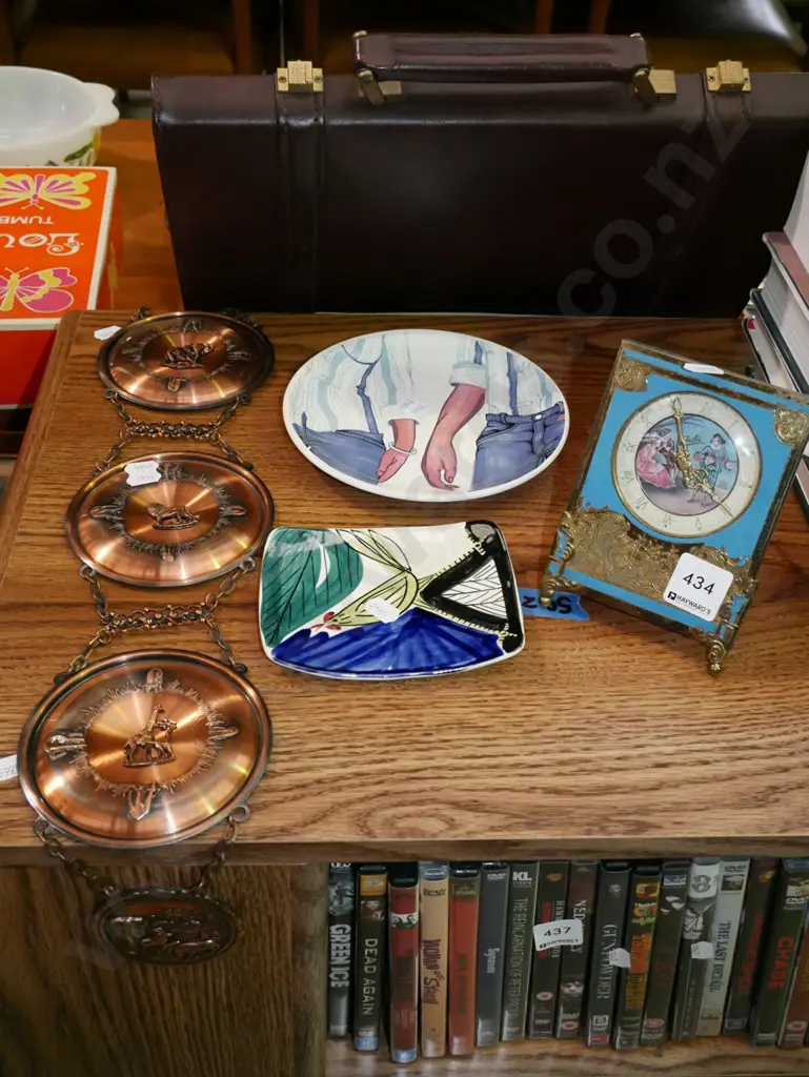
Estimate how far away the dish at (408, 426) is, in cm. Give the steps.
Edges: (282, 415), (569, 415)
Real size: about 16.2 cm
Size in pixels = 569 - 282 = 287 px
Focal length: about 1120 px
Depth = focal length * real size / size in pixels = 1120 * 16.2 / 287 = 63.2 cm
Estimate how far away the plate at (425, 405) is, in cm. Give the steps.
Edges: (283, 416), (569, 416)
Real size: about 16.2 cm
Size in pixels = 569 - 283 = 286 px
Depth = focal length * real size / size in pixels = 1120 * 16.2 / 286 = 63.4 cm
